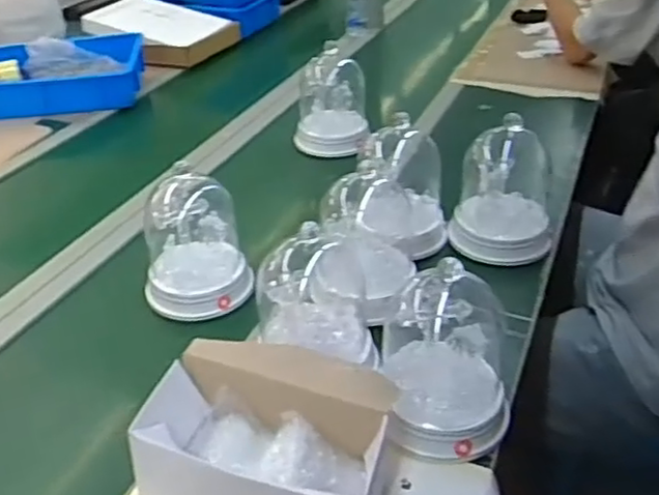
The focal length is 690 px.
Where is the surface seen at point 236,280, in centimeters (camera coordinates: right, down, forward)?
(-13.5, 4.7, 100.2)

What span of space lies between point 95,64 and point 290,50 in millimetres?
729

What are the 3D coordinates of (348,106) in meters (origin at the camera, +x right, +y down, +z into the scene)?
(0.038, -0.290, 1.412)

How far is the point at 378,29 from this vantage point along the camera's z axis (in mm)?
2000

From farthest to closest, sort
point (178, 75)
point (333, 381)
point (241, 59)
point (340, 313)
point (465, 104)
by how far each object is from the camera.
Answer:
1. point (241, 59)
2. point (178, 75)
3. point (465, 104)
4. point (340, 313)
5. point (333, 381)

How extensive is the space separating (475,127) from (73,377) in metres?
0.909

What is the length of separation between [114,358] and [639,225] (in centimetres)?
83.8

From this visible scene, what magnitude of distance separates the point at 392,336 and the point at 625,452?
0.611m

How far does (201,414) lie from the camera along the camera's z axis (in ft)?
2.375

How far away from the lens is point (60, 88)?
62.07 inches

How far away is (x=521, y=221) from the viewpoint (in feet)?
3.494

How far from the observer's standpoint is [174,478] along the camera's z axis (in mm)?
669

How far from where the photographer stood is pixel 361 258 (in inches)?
35.32

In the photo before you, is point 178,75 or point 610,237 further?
point 178,75

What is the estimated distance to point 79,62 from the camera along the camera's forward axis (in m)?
1.716

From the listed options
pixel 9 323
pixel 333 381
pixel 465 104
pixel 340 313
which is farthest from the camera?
pixel 465 104

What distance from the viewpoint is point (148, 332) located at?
100.1 centimetres

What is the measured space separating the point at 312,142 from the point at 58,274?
625 millimetres

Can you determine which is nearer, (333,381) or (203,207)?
(333,381)

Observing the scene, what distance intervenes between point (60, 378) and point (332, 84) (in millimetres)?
764

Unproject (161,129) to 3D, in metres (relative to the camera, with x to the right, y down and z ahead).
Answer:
(-0.447, -0.312, 1.808)

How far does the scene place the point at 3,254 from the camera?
1.702 metres
